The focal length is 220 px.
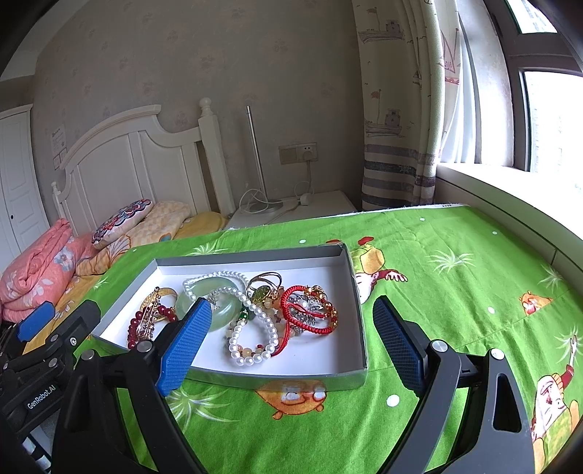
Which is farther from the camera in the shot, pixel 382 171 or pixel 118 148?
pixel 118 148

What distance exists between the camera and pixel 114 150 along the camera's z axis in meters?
0.89

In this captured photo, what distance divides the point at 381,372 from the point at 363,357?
1.35 inches

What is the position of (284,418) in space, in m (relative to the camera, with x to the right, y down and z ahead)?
(-0.006, 0.128, 0.125)

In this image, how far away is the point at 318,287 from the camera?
0.23 metres

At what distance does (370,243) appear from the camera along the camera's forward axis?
0.32m

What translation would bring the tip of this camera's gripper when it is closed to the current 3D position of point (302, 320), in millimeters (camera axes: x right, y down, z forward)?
(8, 37, 70)

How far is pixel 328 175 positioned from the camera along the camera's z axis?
3.404 ft

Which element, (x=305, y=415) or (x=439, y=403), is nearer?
(x=439, y=403)

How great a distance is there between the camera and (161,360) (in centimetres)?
5.9

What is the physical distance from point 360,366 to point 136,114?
1.31 meters

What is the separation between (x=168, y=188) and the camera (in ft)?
3.33

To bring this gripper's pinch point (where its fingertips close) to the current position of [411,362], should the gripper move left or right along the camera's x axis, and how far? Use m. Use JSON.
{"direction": "right", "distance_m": 0.040}

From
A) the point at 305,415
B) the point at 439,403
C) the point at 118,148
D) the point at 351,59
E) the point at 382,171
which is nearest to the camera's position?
the point at 439,403

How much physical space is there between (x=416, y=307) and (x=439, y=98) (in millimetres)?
469

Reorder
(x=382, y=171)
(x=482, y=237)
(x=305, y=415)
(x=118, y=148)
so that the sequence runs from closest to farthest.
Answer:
1. (x=305, y=415)
2. (x=482, y=237)
3. (x=382, y=171)
4. (x=118, y=148)

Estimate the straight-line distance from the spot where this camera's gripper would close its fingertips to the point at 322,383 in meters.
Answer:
0.06

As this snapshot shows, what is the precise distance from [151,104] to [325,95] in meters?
0.89

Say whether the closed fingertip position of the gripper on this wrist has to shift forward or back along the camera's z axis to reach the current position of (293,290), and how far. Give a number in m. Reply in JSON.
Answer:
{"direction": "forward", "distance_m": 0.090}

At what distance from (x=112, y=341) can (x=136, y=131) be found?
114.3 centimetres

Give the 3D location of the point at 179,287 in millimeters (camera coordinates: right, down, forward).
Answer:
(-159, 65, 281)

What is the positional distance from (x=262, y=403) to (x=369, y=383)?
0.272 ft

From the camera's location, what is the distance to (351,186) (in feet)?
3.47

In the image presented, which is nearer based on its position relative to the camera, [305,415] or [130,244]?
[305,415]

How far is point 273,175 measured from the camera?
1.03m

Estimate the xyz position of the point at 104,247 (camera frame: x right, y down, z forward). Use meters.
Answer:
(-0.825, 0.027, 0.726)

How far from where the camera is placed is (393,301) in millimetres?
210
